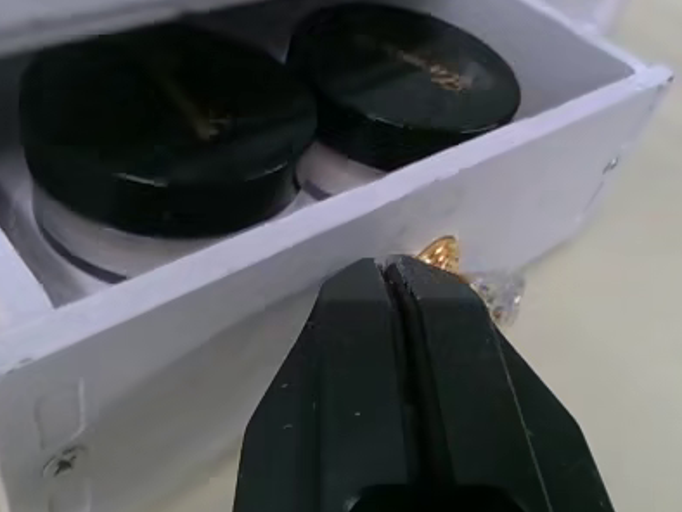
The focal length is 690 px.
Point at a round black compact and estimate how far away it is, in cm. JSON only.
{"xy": [165, 132], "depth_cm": 11.2}
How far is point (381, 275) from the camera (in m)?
0.090
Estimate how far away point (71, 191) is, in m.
0.107
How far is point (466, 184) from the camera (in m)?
0.109
